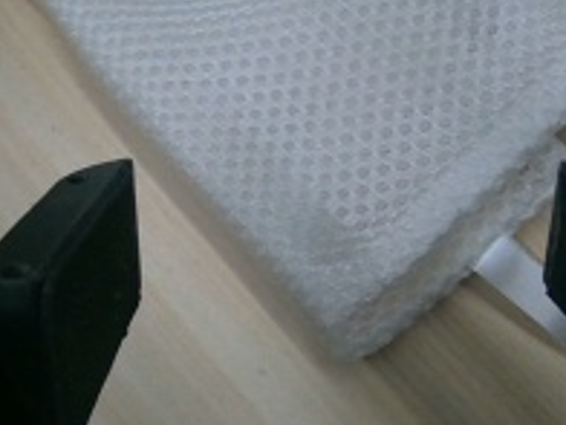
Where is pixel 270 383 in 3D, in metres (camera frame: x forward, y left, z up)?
(0.152, 0.003, -0.040)

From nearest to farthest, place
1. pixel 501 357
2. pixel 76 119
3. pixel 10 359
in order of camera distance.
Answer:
pixel 10 359, pixel 501 357, pixel 76 119

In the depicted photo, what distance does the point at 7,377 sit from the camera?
0.068m

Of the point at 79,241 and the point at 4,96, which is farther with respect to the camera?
the point at 4,96

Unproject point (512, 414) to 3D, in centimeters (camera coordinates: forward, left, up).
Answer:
(14.1, -5.0, -4.4)

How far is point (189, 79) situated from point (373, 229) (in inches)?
2.43

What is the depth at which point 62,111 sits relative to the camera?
0.172 m

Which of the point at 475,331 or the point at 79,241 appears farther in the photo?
the point at 475,331

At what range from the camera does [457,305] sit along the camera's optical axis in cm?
14.6

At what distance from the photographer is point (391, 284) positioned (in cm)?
14.8

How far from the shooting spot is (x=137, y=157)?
166 mm

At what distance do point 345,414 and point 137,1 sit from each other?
11.8 centimetres

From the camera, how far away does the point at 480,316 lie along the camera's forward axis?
0.473 ft

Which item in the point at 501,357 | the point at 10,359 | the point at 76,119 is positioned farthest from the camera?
the point at 76,119

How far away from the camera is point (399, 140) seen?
150mm

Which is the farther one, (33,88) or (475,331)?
(33,88)

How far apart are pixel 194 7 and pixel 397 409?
0.368ft

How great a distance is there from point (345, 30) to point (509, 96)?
1.71 inches

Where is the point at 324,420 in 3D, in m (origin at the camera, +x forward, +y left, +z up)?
(0.149, -0.010, -0.048)

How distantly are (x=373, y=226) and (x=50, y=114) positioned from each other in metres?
0.094

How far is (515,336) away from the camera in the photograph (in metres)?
0.142

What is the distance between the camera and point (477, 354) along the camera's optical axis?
0.144 m

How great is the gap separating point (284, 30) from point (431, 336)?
0.083 m
